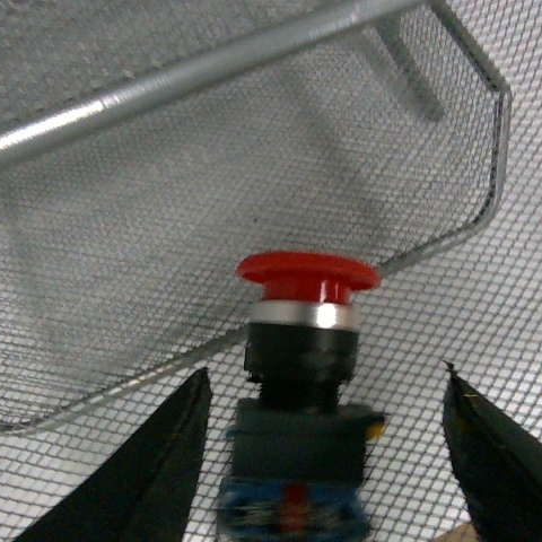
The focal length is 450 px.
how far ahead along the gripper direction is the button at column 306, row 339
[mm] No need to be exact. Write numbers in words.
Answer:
twelve millimetres
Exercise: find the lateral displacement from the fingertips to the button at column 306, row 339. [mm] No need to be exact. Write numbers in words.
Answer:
left two millimetres
